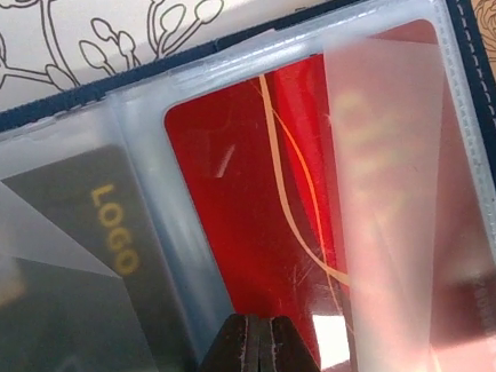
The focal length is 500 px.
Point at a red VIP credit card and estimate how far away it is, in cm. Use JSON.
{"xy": [321, 153], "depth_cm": 9.2}
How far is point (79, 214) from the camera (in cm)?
8.6
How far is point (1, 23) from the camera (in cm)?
8.5
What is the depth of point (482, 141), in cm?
10.6
